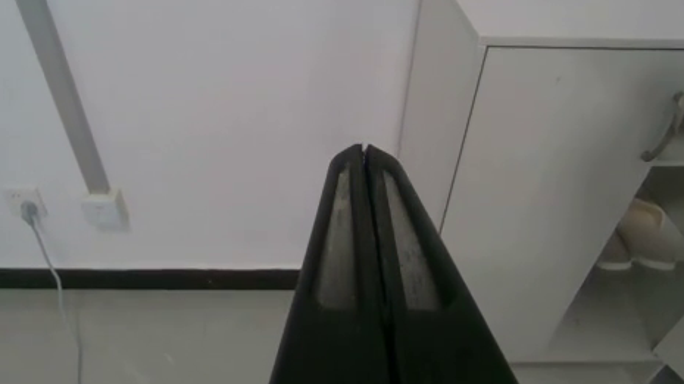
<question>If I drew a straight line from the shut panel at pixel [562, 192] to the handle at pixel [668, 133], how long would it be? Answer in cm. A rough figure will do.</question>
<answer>The distance of the shut panel at pixel [562, 192] from the handle at pixel [668, 133] is about 11 centimetres.</answer>
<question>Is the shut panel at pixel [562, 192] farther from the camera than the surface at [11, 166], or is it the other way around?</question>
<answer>Measured from the camera, the farther of the shut panel at pixel [562, 192] and the surface at [11, 166] is the surface at [11, 166].</answer>
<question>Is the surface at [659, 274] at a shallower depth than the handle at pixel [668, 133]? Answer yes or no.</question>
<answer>no</answer>
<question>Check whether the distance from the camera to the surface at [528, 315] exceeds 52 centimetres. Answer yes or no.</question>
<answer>yes</answer>
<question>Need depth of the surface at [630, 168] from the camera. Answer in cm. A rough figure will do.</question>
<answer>From where the picture was taken, the surface at [630, 168] is about 50 centimetres away.</answer>
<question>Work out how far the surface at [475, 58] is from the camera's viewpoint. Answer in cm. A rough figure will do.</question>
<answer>The depth of the surface at [475, 58] is 40 centimetres.</answer>
